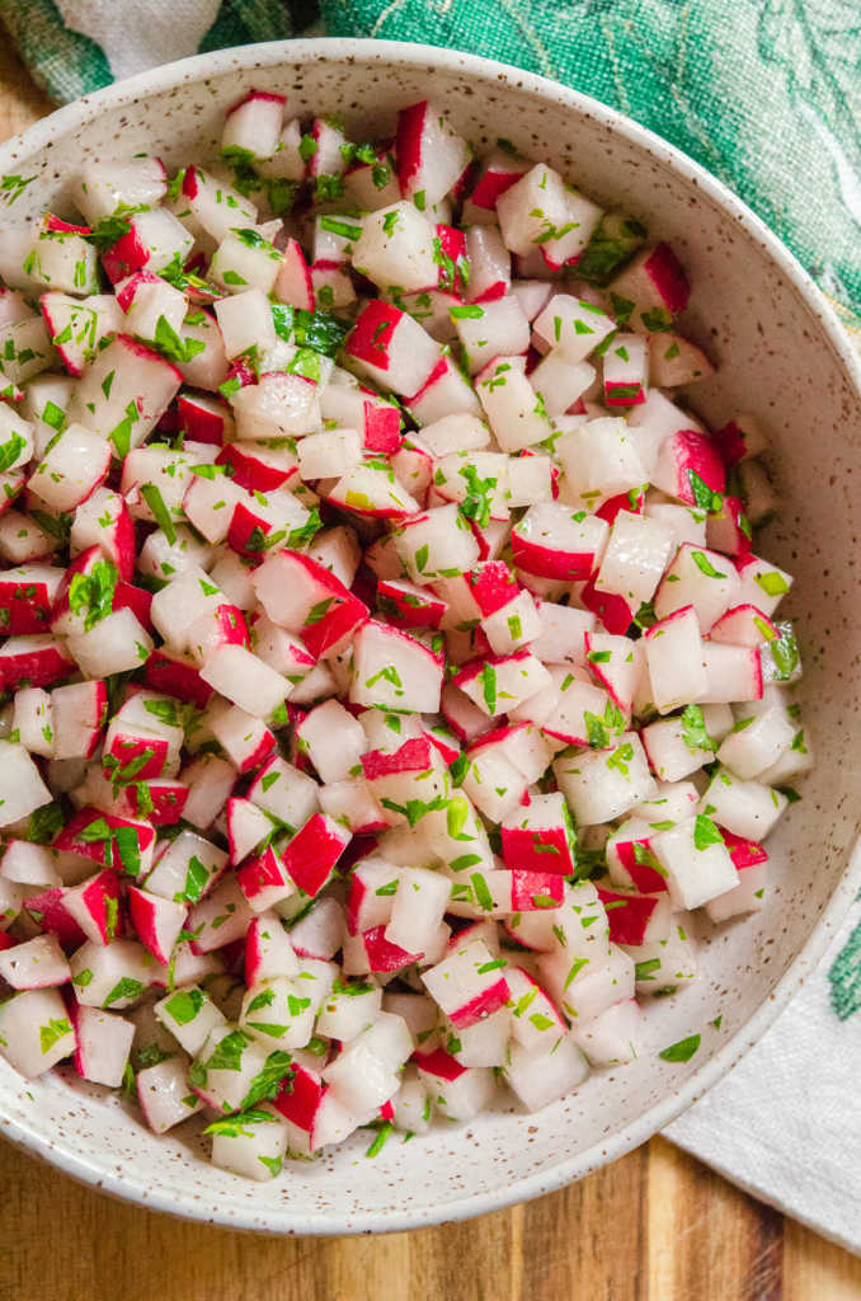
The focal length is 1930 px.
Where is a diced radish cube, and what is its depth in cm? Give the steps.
Location: (676, 660)
Endpoints: (667, 713), (678, 609)
Size in pixels = √((678 - 667)² + (713 - 609)²) = 105 px
Physical size ≈ 1.5 cm
Depth = focal length · physical size / size in pixels = 1930 · 1.5 / 105 = 27.6 cm
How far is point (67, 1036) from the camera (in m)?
0.27
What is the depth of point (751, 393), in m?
0.29
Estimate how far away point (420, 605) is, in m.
0.27
